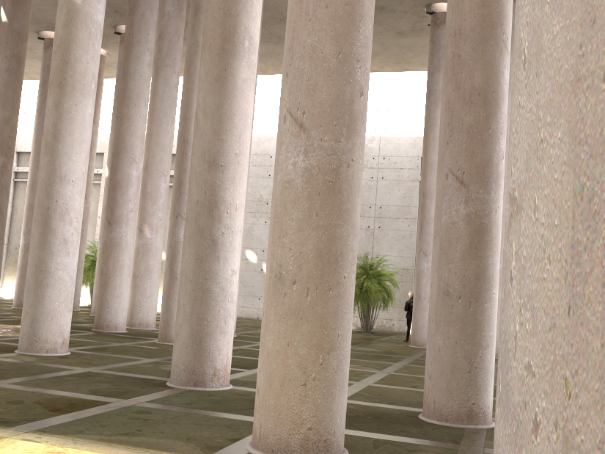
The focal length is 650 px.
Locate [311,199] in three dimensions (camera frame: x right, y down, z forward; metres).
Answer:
(0.07, -0.23, 5.44)

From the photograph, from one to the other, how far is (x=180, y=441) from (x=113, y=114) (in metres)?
20.0

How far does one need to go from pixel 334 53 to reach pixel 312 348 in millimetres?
2494

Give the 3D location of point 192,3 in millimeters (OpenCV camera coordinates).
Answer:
(-2573, -5240, 15399)

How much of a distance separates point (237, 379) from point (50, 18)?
750 inches

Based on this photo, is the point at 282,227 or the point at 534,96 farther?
the point at 282,227

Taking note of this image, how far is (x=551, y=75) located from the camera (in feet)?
4.00

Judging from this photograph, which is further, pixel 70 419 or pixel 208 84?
pixel 208 84

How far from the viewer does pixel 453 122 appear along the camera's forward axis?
7658mm

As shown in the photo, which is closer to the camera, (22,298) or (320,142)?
(320,142)

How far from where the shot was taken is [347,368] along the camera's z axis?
218 inches

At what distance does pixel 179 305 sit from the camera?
8.77m

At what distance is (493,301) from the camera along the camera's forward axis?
24.3ft

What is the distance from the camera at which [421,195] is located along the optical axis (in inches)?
776

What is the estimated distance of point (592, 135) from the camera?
112 cm

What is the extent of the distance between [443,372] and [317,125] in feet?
11.3

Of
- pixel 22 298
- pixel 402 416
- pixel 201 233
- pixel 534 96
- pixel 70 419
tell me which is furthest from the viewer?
pixel 22 298

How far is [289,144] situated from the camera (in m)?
5.59

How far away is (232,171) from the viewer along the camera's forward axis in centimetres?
884

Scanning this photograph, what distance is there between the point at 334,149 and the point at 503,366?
4294mm

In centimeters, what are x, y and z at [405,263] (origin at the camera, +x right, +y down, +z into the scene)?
(425, 152, 2678)

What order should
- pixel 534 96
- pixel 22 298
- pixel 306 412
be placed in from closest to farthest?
pixel 534 96 → pixel 306 412 → pixel 22 298

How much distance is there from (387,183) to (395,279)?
434cm
